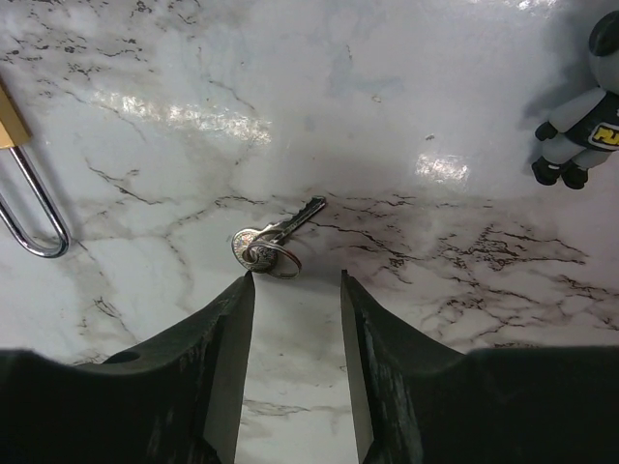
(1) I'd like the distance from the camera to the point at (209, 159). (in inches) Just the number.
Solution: 5.3
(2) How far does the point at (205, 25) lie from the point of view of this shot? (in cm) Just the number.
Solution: 11.1
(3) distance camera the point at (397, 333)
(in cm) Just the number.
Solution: 8.8
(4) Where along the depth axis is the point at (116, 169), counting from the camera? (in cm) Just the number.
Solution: 14.0
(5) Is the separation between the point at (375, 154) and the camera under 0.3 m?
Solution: yep
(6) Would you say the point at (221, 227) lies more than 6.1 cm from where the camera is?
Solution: yep
